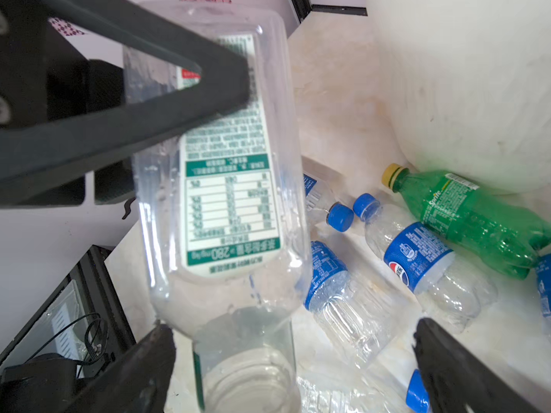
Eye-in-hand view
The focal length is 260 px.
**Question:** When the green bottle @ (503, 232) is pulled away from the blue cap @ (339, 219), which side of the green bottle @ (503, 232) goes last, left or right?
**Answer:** Left

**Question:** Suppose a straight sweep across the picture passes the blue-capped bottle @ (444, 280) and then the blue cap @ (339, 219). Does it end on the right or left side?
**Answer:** Left

